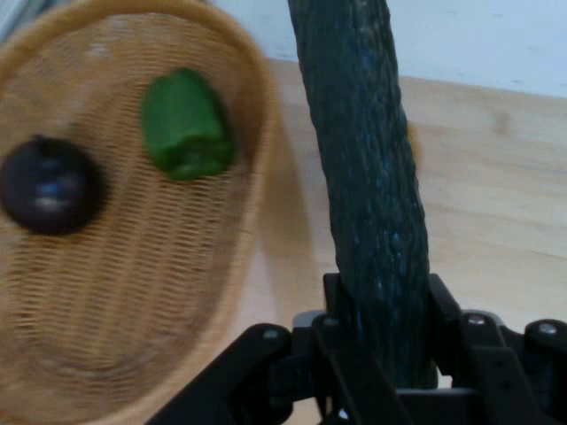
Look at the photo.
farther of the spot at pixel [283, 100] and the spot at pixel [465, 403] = The spot at pixel [283, 100]
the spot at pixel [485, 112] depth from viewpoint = 44.7 centimeters
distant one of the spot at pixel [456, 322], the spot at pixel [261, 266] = The spot at pixel [261, 266]
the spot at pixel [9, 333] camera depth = 42.5 centimeters
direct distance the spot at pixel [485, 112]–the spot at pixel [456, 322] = 35.0 centimeters
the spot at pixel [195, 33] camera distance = 46.8 centimeters
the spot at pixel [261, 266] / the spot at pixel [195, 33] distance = 21.3 centimeters
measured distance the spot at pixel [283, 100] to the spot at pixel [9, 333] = 29.6 centimeters
